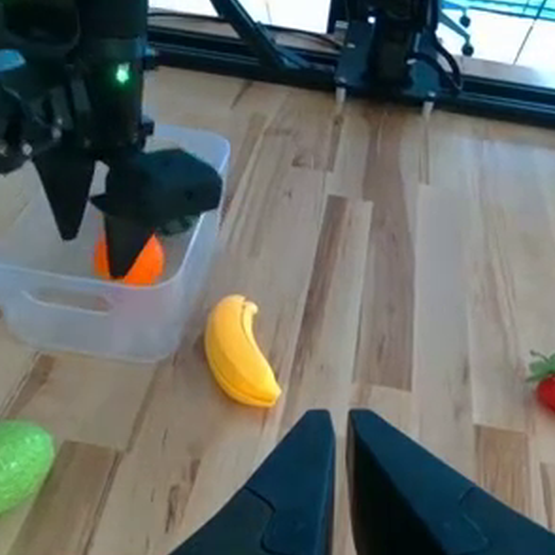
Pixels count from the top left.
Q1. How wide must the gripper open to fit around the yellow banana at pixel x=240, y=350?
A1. I'd put it at 1.4 inches.

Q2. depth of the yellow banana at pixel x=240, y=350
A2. 16.4 inches from the camera.

